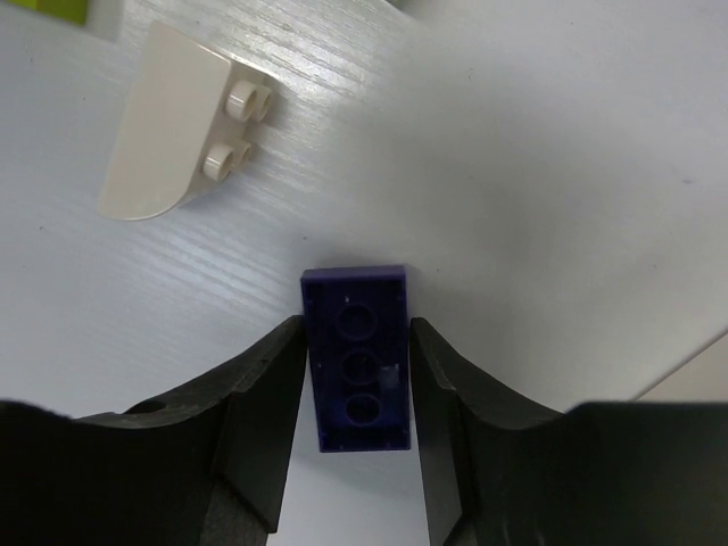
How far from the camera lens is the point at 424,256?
14.3cm

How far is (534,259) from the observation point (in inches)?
5.62

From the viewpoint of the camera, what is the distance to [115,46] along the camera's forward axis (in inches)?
4.92

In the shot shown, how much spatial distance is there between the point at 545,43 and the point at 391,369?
105 mm

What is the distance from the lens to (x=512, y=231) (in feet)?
0.459

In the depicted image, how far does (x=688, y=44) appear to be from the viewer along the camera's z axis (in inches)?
4.83

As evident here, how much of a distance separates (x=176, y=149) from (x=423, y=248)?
0.249 feet

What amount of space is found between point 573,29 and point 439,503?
0.408 ft

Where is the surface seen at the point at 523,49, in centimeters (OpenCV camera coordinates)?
(4.2, -6.2, 12.4)

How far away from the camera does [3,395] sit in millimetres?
162

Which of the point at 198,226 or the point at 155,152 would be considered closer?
the point at 155,152

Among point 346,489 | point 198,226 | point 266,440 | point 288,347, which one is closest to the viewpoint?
point 266,440

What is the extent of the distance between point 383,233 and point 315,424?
0.249 feet

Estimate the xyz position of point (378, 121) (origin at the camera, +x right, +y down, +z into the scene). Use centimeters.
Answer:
(0.1, -4.3, 13.0)

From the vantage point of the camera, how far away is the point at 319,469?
0.558ft

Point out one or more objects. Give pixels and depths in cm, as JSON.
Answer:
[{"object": "cream lego", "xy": [182, 141], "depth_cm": 10.4}, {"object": "purple lego", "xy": [356, 358], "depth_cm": 14.1}]

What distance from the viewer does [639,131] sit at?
5.12 inches

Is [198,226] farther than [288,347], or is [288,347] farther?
[198,226]
